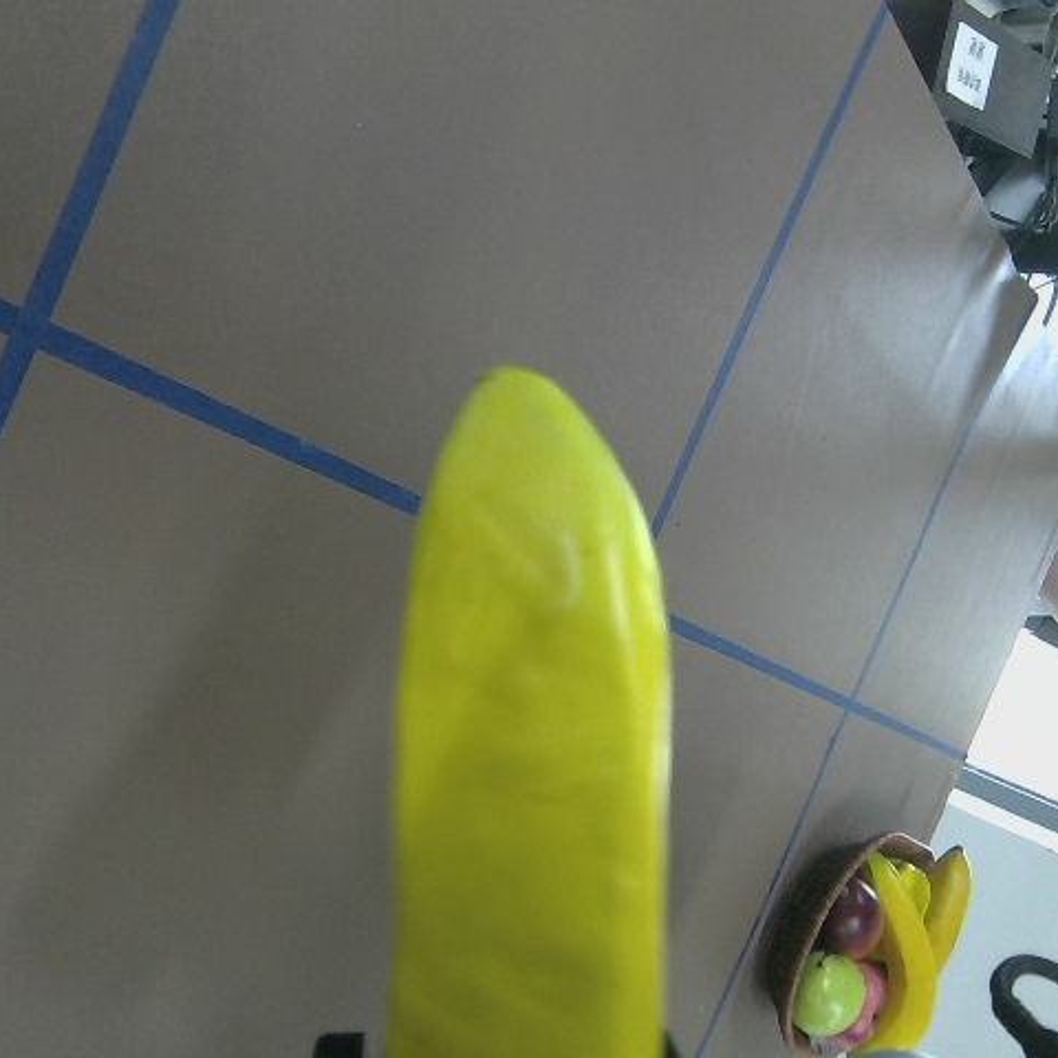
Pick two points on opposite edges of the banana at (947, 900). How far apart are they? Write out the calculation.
Physical size ≈ 11.4 cm
Endpoints: (942, 966), (952, 850)
Size in pixels = √((952 − 942)² + (966 − 850)²) = 116 px
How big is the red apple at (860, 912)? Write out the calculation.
Physical size ≈ 6.4 cm
Endpoints: (840, 953), (872, 890)
Size in pixels = √((872 − 840)² + (953 − 890)²) = 71 px
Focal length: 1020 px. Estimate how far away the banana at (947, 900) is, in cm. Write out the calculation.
Distance = focal length × physical size ÷ size in pixels = 1020 × 11.4 ÷ 116 = 100.2 cm
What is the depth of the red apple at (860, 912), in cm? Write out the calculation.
Distance = focal length × physical size ÷ size in pixels = 1020 × 6.4 ÷ 71 = 91.9 cm
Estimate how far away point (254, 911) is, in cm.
48.6
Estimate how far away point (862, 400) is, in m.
0.751
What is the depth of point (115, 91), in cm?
33.5
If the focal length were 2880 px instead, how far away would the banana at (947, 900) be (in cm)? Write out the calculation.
Distance = focal length × physical size ÷ size in pixels = 2880 × 11.4 ÷ 116 = 283.0 cm
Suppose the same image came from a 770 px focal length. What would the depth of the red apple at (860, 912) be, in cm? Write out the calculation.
Distance = focal length × physical size ÷ size in pixels = 770 × 6.4 ÷ 71 = 69.4 cm
